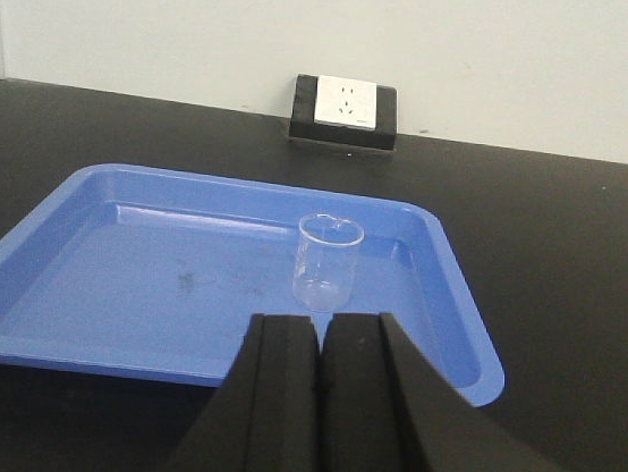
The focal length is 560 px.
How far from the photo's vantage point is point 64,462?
28.4cm

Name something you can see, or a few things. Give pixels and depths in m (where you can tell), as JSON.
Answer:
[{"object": "beaker", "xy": [327, 261]}, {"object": "blue plastic tray", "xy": [129, 283], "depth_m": 0.416}]

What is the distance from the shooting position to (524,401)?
37.0 cm

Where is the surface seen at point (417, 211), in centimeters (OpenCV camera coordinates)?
(9.7, -2.3, 52.4)

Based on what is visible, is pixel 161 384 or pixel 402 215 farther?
pixel 402 215

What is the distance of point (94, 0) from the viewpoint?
29.87 inches

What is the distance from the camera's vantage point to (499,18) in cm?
77.3

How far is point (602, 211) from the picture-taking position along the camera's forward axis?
0.68 m

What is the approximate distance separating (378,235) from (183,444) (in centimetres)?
46.7

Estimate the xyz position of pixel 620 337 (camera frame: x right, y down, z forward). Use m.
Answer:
(0.242, 0.080, 0.449)

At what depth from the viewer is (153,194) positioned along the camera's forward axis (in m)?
0.52

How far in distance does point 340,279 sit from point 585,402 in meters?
0.18

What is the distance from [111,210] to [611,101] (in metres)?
0.72

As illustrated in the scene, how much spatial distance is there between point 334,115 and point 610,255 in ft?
1.24

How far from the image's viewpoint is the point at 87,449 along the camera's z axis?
0.960 ft

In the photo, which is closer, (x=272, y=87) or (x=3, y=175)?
(x=3, y=175)

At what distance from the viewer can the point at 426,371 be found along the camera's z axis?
9.4 cm

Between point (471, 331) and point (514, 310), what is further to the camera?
point (514, 310)
